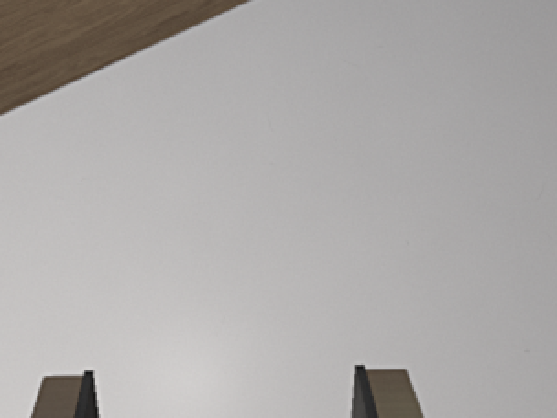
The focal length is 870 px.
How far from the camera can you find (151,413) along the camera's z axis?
470mm

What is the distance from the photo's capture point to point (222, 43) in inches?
20.48

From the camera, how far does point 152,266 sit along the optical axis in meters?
0.490

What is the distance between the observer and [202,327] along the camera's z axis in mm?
479

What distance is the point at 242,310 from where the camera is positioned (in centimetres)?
48.0

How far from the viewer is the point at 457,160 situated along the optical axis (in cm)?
49.0

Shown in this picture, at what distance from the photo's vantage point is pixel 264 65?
51.4 cm

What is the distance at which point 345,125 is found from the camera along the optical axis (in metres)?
0.501

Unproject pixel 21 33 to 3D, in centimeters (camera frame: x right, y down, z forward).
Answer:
(-36.5, -24.8, 123.2)

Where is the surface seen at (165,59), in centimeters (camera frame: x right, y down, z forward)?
(-6.7, -8.8, 52.1)

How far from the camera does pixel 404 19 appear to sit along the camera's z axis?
0.514m
